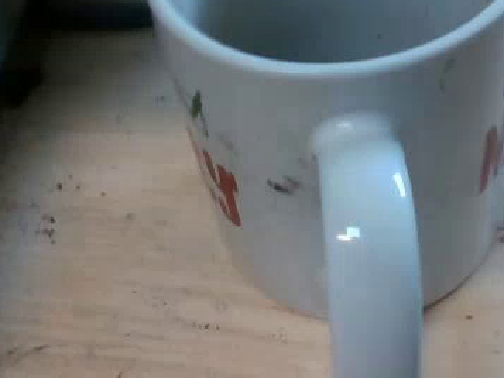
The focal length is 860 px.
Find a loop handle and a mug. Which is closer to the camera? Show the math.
Loop handle: pixel (369, 288), depth ≈ 15.6 cm
Mug: pixel (277, 133), depth ≈ 17.6 cm
Comparison: 15.6 < 17.6
Answer: loop handle
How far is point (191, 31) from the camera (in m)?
0.173
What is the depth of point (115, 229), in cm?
26.3
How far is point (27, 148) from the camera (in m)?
0.288
